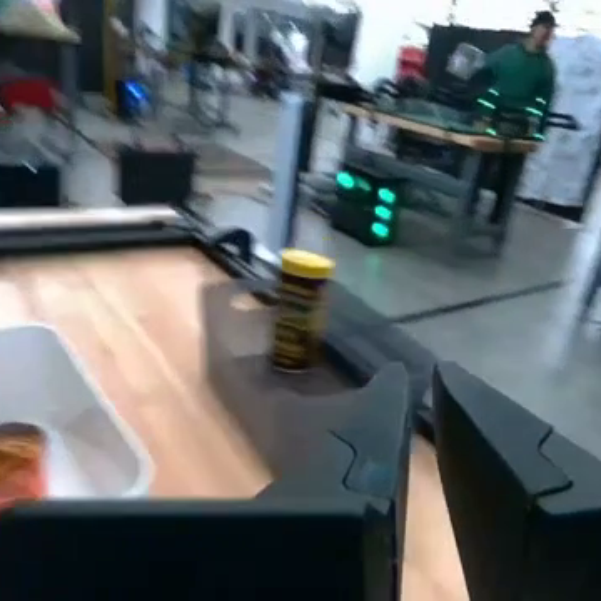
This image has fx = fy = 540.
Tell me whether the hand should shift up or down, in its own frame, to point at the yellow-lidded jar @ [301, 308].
down
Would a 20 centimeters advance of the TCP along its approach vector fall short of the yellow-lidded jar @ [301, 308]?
yep
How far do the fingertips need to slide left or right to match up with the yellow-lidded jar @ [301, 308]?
6.7 centimeters to the left
